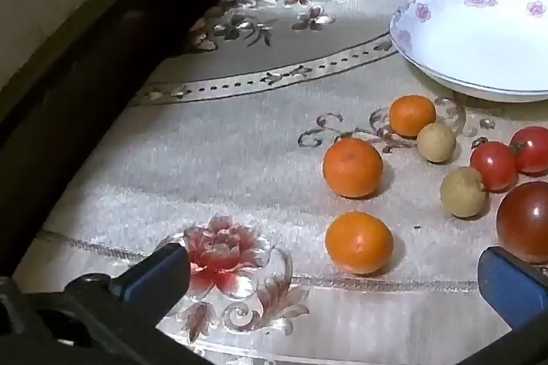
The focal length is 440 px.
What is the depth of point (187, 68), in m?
0.383
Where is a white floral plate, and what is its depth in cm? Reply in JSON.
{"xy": [489, 41], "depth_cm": 36.5}
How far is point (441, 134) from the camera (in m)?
0.267
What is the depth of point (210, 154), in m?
0.295
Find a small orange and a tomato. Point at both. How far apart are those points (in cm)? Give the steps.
Small orange: at (358, 242), depth ≈ 20.7 cm
Tomato: at (493, 159), depth ≈ 24.4 cm
Difference in the image plane ≈ 8.9 cm
Depth difference = 24.4 - 20.7 = 3.7 cm
Distance = √(difference in the image plane² + depth difference²) = √(8.9² + 3.7²) = 9.6 cm
